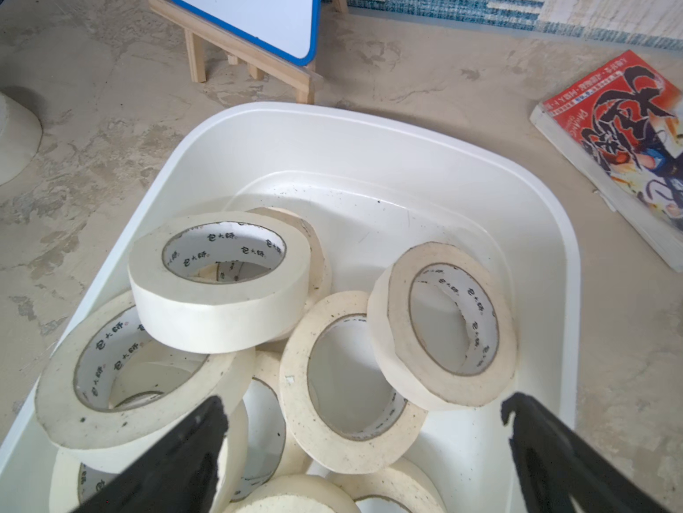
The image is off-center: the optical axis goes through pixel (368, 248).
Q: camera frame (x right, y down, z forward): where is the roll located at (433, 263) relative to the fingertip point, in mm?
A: 53, -37, 149
